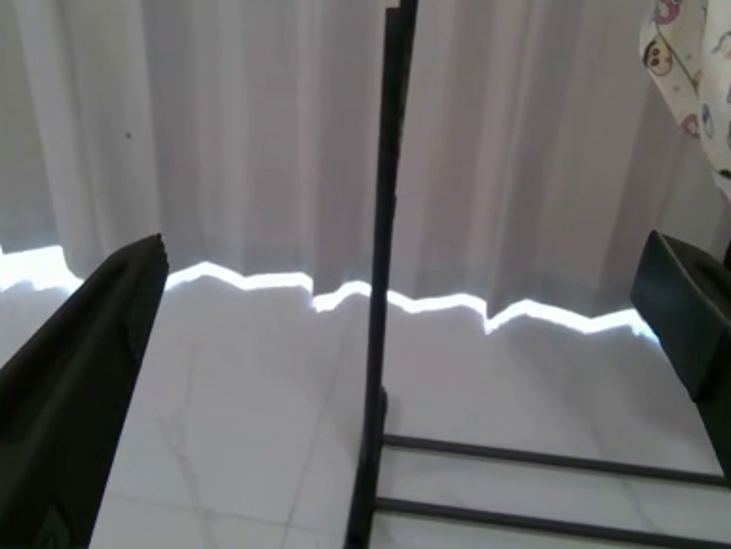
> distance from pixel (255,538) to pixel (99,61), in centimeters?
94.3 cm.
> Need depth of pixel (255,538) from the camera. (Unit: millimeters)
953 mm.
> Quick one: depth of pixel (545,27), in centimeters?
118.3 cm.
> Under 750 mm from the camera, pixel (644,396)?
No.
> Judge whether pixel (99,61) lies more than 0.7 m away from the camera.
Yes.
